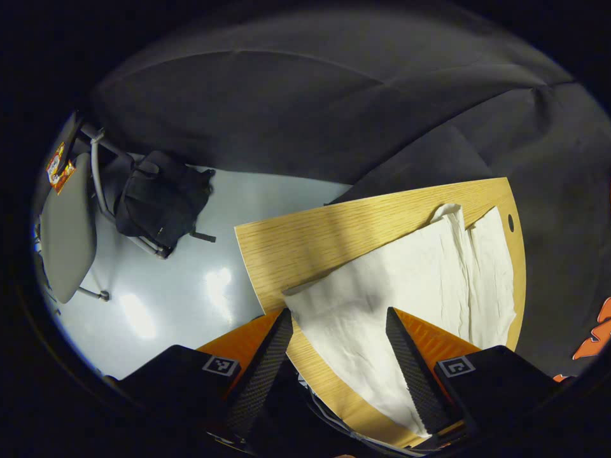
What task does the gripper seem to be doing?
Handling or folding a white cloth
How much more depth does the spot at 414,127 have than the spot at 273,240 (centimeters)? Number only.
31.6
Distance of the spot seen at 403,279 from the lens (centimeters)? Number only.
18.7
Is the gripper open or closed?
The gripper is open, with a wide gap between its two fingers.
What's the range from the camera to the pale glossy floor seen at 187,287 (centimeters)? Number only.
77.8
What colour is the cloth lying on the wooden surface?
White
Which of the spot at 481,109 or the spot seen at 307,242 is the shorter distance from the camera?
spot seen at 307,242
